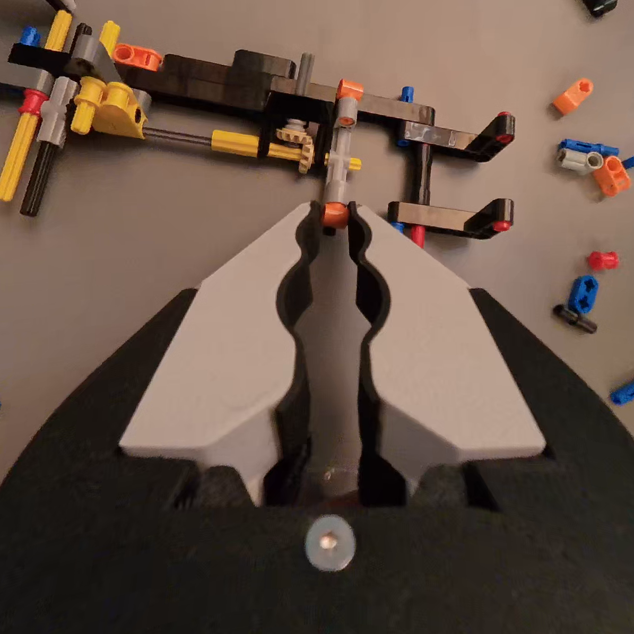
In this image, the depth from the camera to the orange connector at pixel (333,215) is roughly fourteen centimetres.
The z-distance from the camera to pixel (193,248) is fifteen centimetres.
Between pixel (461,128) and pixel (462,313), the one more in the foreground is pixel (462,313).
